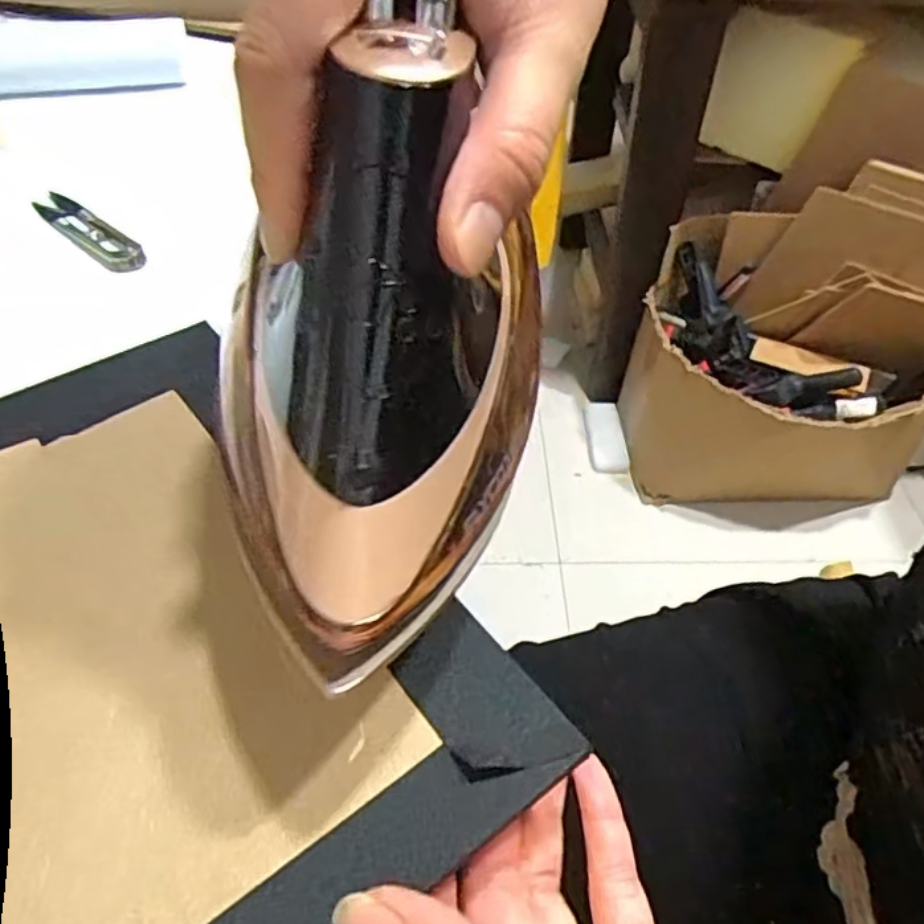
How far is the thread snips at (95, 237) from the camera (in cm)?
41.8
